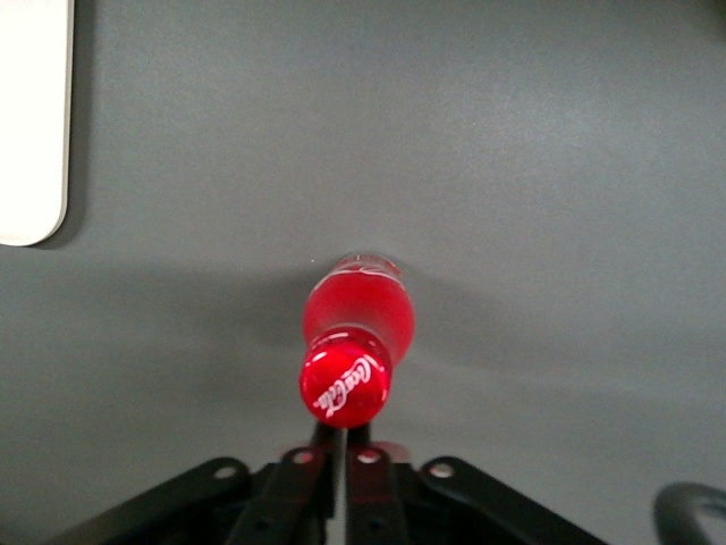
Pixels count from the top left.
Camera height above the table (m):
0.31
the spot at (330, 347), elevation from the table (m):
0.20
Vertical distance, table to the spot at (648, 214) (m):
0.00
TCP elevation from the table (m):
0.16
